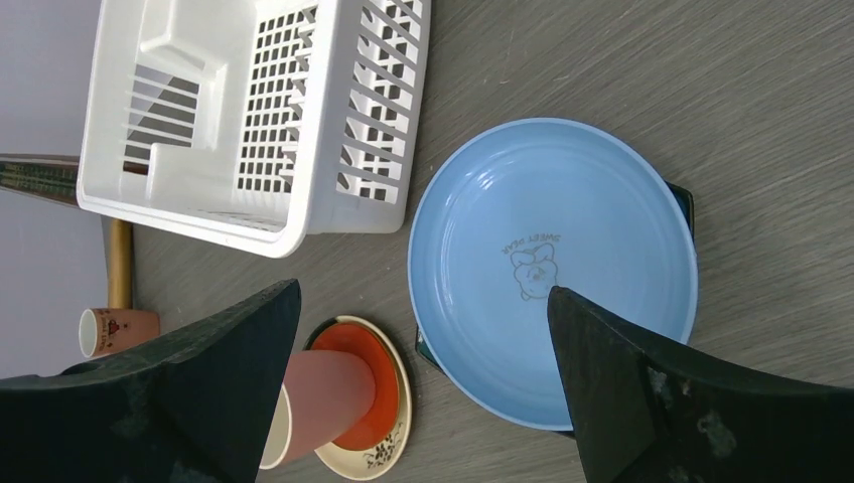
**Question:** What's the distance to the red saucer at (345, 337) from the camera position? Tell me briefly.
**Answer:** Looks like 419 mm.

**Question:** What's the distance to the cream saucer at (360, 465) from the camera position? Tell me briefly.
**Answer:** Looks like 404 mm.

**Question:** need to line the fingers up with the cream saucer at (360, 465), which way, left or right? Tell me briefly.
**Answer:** Going by the photo, left.

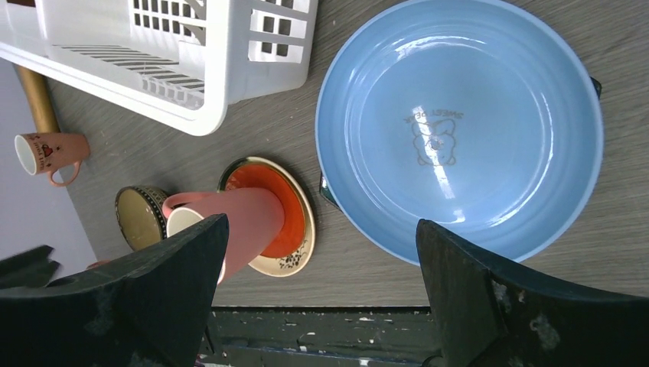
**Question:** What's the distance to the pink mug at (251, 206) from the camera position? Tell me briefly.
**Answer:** Looks like 341 mm.

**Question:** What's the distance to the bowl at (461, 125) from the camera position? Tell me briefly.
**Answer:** Looks like 241 mm.

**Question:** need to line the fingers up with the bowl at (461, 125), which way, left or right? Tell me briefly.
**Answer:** Going by the photo, right.

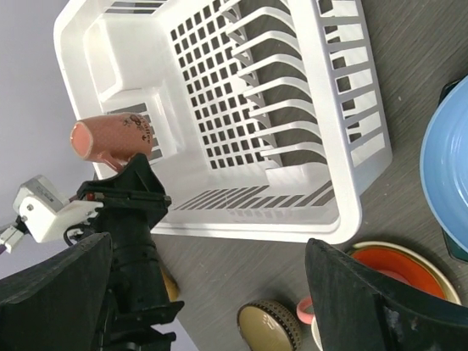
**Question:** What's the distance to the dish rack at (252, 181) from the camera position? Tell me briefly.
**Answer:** Looks like 525 mm.

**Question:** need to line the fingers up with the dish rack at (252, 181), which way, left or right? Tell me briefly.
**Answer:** Going by the photo, right.

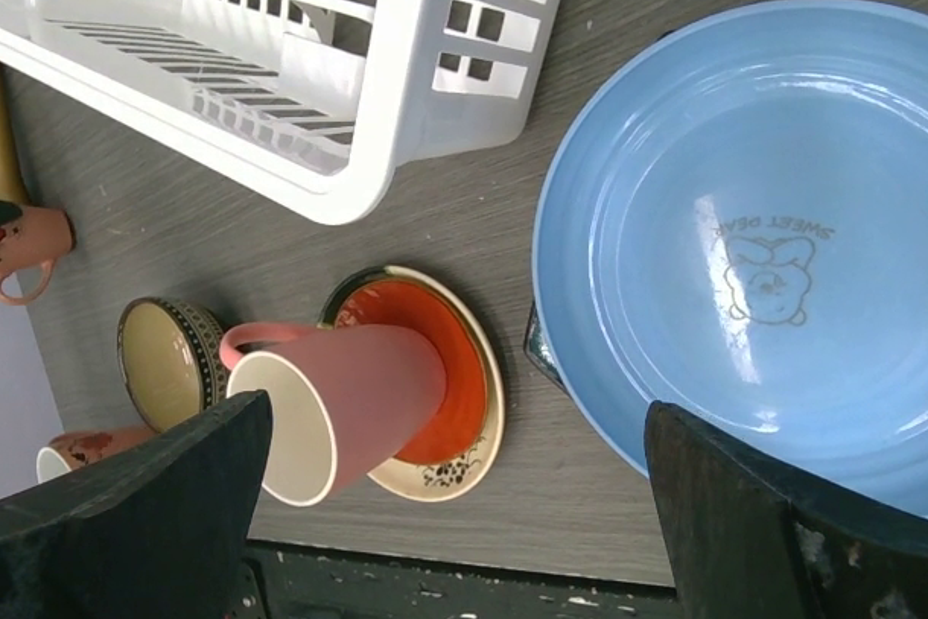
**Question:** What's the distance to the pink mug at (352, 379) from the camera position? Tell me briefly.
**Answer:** Looks like 325 mm.

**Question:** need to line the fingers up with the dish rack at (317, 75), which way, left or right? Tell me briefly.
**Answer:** Going by the photo, left.

